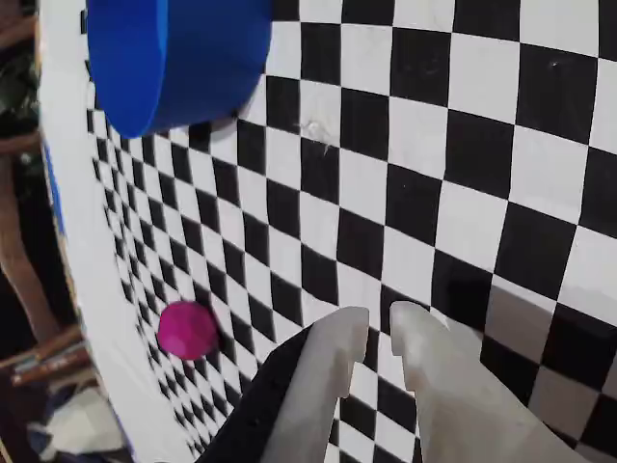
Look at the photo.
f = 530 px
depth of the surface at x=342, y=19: 14.9 centimeters.
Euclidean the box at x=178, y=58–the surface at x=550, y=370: 14.6 centimeters.
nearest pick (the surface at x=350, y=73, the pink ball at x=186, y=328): The surface at x=350, y=73.
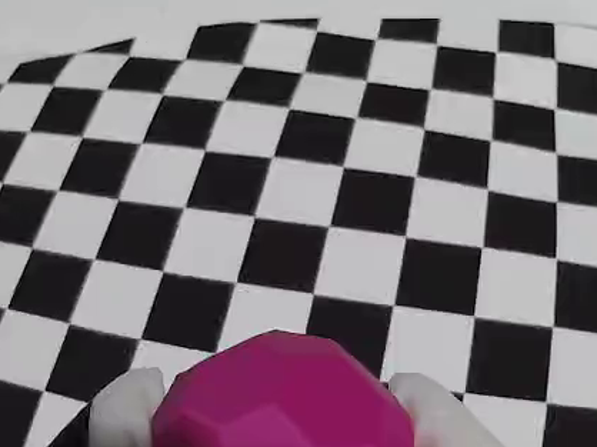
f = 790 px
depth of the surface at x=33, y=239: 21.1 centimeters.
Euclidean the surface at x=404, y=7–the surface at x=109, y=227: 12.6 centimeters.
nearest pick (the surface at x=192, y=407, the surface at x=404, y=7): The surface at x=192, y=407.
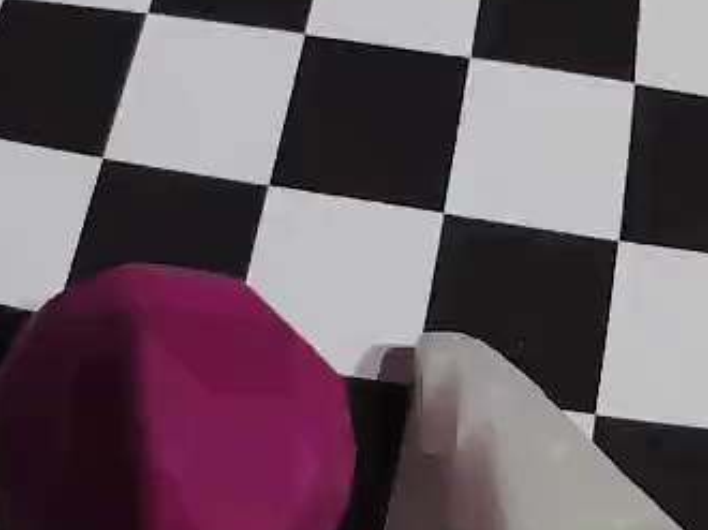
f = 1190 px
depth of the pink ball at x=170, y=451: 9.1 centimeters.
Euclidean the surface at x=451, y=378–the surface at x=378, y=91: 4.1 centimeters.
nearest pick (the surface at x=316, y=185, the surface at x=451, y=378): The surface at x=451, y=378.
